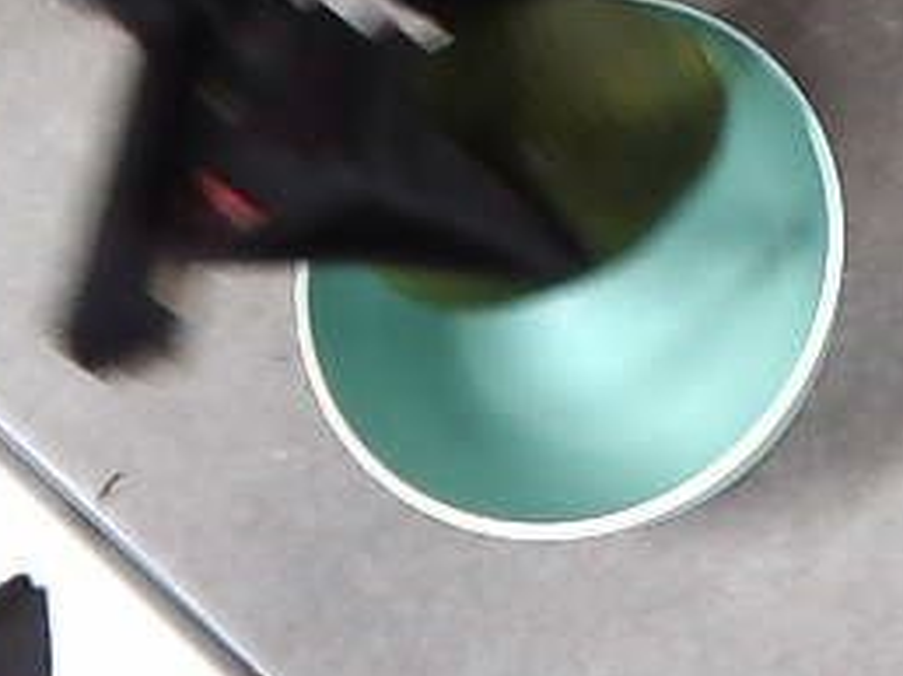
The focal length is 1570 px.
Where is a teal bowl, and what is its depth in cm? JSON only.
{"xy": [593, 404], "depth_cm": 37.1}
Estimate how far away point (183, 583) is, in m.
0.40
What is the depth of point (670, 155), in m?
0.29
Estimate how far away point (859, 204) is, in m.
0.37
